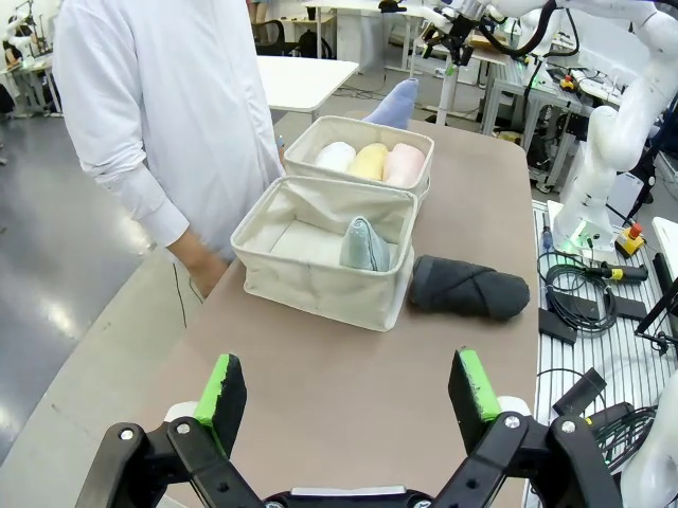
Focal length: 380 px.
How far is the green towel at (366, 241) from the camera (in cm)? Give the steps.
True size: about 7.2 cm
Edges: (364, 269), (369, 222)
Size in pixels = sqrt((369 - 364)^2 + (269 - 222)^2) = 47 px
Distance from the camera = focal length * true size / size in pixels = 380 * 7.2 / 47 = 58.2 cm
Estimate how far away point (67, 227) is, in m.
2.157
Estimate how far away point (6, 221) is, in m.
2.206
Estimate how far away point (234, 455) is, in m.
0.482
